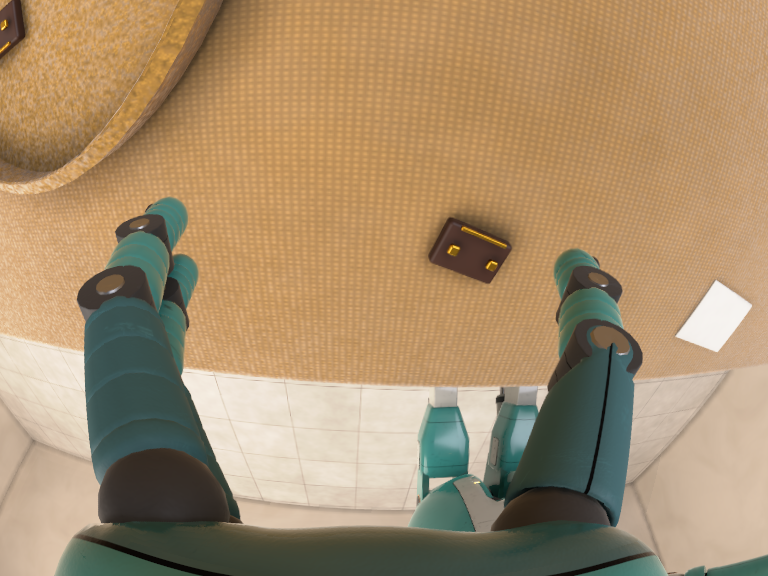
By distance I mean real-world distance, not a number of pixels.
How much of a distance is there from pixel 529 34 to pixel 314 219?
19.1cm

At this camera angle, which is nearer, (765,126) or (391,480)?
(765,126)

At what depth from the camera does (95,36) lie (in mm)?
160

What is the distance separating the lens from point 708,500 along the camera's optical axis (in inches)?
59.84

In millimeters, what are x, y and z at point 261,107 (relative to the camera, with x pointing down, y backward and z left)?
(-114, -210, 78)

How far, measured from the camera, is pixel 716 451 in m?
1.582

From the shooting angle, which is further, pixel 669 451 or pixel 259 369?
pixel 669 451

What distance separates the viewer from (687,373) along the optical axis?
373 millimetres

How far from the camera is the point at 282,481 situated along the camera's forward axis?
79.23 inches

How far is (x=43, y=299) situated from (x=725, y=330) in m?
0.802

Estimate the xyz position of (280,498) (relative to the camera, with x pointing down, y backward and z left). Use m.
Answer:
(1.405, -2.168, 0.691)

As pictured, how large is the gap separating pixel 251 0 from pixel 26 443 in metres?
3.836

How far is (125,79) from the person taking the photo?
0.182 meters

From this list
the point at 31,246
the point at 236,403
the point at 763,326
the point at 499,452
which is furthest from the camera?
the point at 236,403

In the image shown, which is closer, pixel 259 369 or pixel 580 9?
pixel 580 9

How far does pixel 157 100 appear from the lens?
0.181 m

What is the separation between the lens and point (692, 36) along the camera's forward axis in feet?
0.544

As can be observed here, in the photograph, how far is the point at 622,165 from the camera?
0.230 meters

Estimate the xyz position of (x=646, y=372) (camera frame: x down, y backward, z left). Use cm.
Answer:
(10.1, -36.3, -31.2)

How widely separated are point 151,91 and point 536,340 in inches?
13.95

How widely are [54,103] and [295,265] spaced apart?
0.790ft

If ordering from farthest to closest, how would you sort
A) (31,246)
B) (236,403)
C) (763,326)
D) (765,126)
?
(236,403), (763,326), (31,246), (765,126)

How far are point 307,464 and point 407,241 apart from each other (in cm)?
194.7
